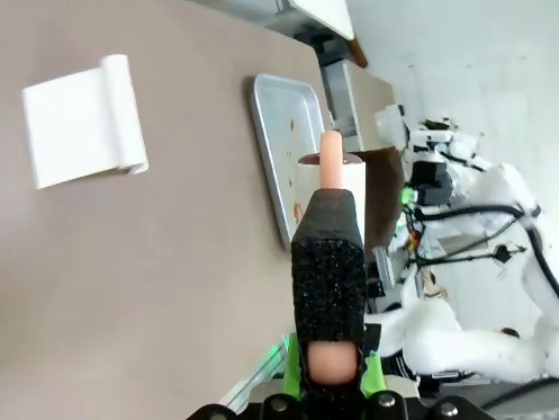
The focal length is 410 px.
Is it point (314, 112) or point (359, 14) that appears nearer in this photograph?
point (314, 112)

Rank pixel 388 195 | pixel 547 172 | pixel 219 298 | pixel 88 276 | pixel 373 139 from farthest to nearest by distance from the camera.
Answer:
pixel 547 172 > pixel 373 139 > pixel 388 195 > pixel 219 298 > pixel 88 276

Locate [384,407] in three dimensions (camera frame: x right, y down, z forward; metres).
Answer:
(0.026, 0.049, 0.091)

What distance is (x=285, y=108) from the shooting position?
0.856 meters

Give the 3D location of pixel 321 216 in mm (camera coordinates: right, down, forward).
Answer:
(11, 2, 108)

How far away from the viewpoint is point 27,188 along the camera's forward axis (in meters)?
0.339

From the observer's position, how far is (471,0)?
3.115 m

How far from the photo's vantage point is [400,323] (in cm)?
95.0

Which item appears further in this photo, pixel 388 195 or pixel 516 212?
pixel 516 212

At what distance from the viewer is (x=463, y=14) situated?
3.180 meters

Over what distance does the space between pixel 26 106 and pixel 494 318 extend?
13.471ft

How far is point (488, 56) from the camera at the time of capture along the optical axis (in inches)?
125.33

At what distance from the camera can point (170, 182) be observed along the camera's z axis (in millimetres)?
522

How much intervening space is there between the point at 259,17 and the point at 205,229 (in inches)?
42.68

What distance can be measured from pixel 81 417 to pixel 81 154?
0.848 feet

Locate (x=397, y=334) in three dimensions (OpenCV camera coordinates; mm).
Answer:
(288, 306, 940)

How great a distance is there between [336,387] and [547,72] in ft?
12.865

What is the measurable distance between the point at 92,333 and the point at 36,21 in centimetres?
33.6

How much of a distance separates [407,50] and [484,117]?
95.1cm

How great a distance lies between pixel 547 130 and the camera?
307.5 cm

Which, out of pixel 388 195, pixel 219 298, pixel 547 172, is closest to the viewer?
pixel 219 298

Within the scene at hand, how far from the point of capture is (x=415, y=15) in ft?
11.138

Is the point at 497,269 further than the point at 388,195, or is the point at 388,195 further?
the point at 497,269
